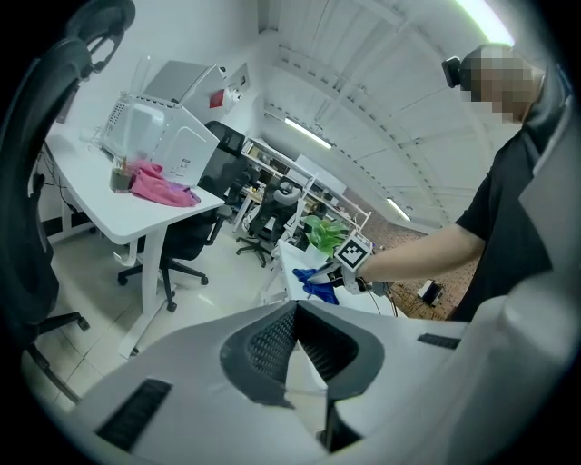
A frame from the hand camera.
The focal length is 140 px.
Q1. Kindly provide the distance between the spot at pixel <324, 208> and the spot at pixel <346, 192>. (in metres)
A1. ~3.34 m

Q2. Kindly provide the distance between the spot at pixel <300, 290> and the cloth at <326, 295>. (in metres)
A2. ~0.08 m

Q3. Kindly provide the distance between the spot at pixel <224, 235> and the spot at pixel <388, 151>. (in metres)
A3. ~3.54 m

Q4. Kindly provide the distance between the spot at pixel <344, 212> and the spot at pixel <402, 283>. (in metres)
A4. ~2.77 m

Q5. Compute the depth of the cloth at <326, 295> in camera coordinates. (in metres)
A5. ~0.36 m

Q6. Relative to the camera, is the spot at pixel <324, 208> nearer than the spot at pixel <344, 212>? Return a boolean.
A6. true

